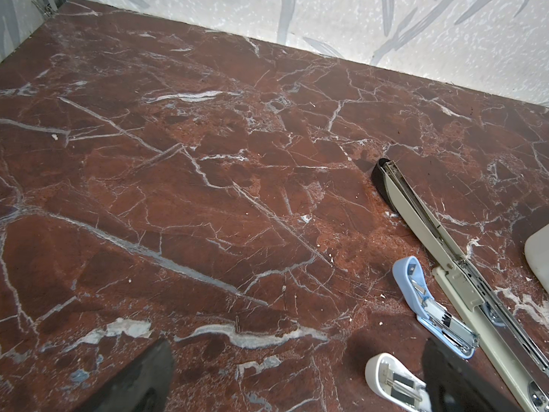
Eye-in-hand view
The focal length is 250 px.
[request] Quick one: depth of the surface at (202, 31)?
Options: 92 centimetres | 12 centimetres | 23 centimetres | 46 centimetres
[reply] 46 centimetres
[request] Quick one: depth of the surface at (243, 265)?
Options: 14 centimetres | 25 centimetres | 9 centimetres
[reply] 25 centimetres
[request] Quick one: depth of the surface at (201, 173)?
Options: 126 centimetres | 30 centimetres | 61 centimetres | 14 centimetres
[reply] 30 centimetres
